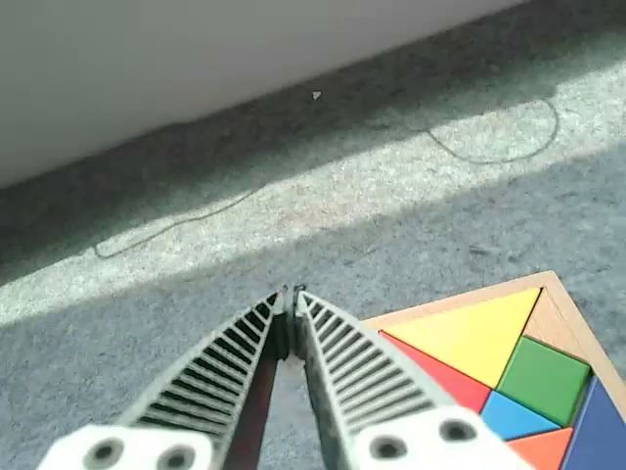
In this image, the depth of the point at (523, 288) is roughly 26.3 cm.
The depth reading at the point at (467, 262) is 29.3 cm.
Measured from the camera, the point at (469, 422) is 7.6 cm away.
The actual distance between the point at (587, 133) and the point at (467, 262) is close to 14.7 cm.
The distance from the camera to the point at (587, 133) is 33.4 cm.
